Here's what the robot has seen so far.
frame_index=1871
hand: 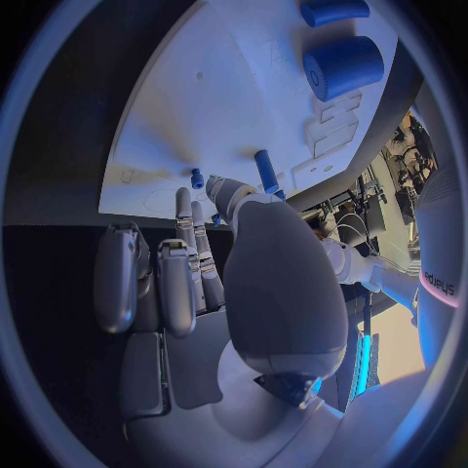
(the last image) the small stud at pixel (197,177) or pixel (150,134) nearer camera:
pixel (150,134)
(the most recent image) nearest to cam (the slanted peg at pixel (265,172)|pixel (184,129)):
pixel (184,129)
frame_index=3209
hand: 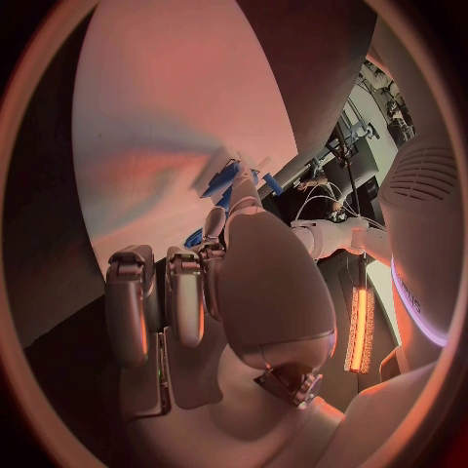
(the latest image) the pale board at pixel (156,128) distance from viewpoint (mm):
57
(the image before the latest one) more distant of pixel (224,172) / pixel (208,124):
pixel (224,172)
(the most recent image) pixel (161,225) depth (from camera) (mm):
170
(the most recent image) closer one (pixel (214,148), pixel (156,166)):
pixel (156,166)
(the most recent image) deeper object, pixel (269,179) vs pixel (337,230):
pixel (337,230)
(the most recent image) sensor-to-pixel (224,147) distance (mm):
113
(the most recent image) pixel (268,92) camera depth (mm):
79
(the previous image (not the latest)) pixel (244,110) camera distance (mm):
96
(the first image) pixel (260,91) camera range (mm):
81
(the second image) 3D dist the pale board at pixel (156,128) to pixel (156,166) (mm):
28
